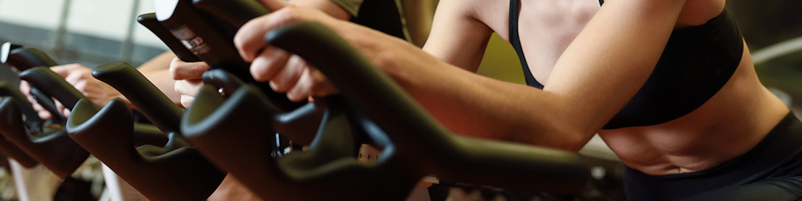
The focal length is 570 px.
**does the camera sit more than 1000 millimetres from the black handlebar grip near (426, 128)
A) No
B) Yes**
A) No

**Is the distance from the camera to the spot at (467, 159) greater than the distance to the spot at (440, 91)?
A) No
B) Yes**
A) No

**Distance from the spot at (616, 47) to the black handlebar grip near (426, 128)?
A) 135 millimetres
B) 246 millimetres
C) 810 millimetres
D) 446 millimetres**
D) 446 millimetres

